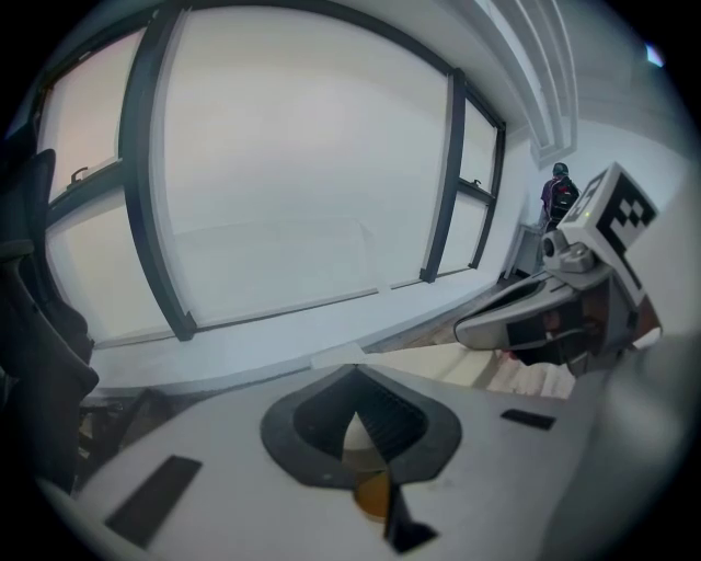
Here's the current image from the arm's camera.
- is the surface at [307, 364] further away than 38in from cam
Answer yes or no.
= No.
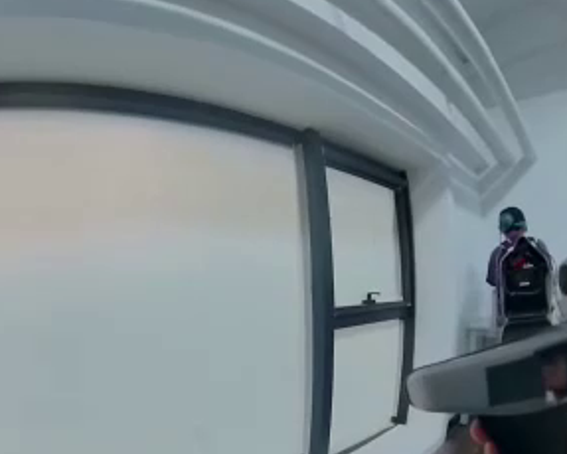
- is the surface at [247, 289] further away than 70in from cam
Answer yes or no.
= No.
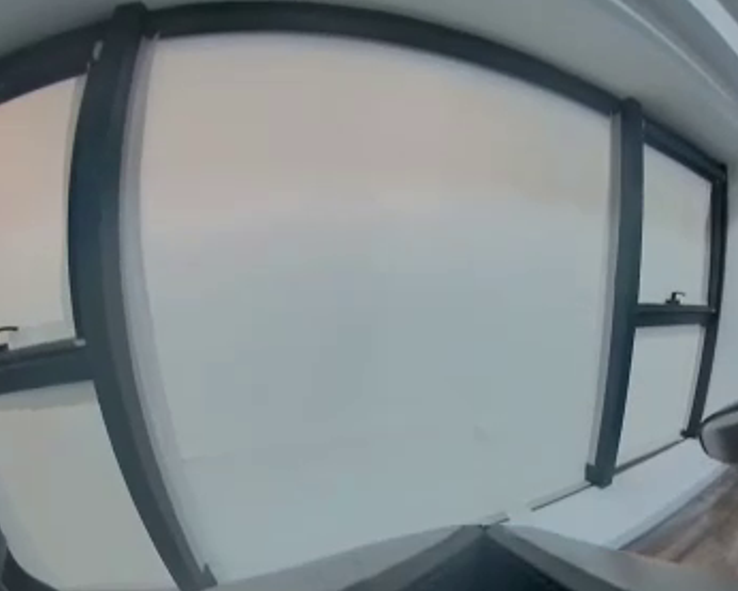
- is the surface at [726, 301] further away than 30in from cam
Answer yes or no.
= Yes.
